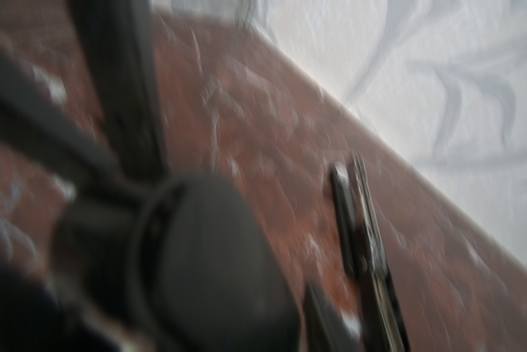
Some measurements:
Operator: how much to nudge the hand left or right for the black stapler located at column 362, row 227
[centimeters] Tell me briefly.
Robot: Approximately 10.7cm to the right.
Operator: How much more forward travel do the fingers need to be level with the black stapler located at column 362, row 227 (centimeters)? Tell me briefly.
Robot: 10.0cm from the fingertips.
